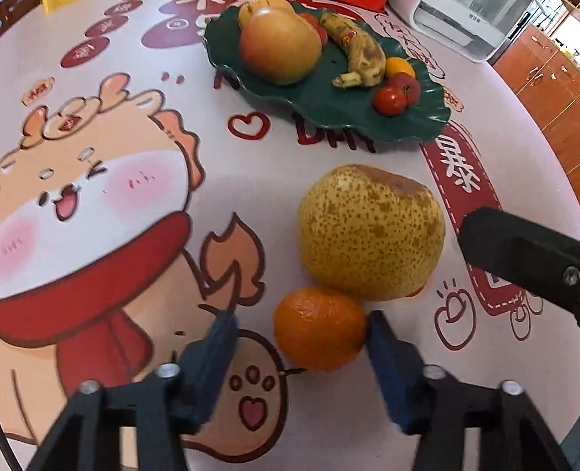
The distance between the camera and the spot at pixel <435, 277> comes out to 6.6 in.
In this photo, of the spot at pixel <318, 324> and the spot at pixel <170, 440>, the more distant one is the spot at pixel <318, 324>.
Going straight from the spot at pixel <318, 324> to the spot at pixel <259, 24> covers 7.3 in.
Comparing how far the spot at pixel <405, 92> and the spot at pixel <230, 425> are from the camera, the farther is the spot at pixel <405, 92>.
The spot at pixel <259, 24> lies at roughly 6.0 in from the camera.
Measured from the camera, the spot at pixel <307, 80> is 8.2 in away.
